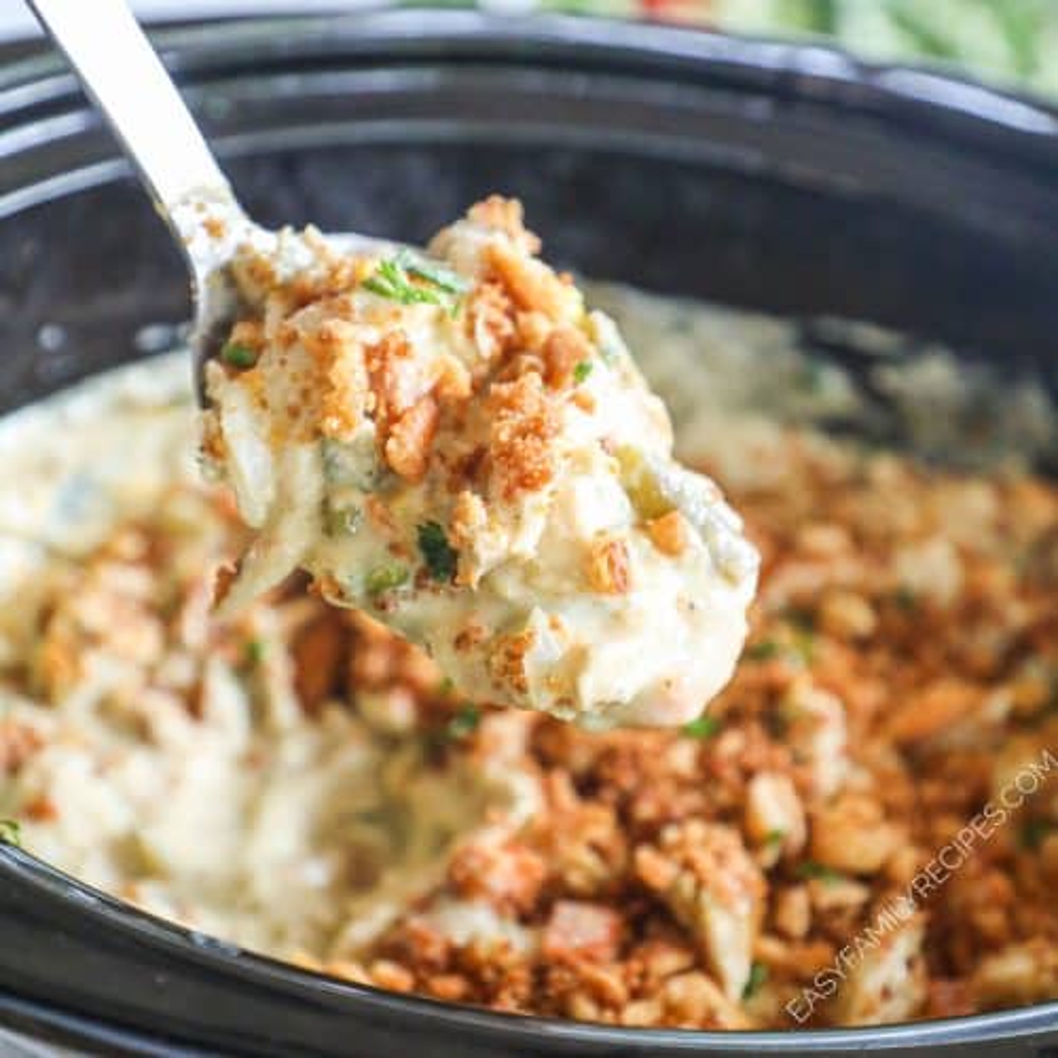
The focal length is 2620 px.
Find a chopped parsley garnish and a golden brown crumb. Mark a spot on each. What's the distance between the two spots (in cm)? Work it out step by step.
Chopped parsley garnish: at (415, 282), depth ≈ 37.9 cm
Golden brown crumb: at (521, 434), depth ≈ 36.1 cm
Offset in the image plane ≈ 2.7 cm
Depth offset = 37.9 - 36.1 = 1.8 cm
Distance = √(offset in the image plane² + depth offset²) = √(2.7² + 1.8²) = 3.2 cm
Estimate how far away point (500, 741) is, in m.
0.447
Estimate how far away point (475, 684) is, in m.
0.371
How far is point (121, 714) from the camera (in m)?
0.447
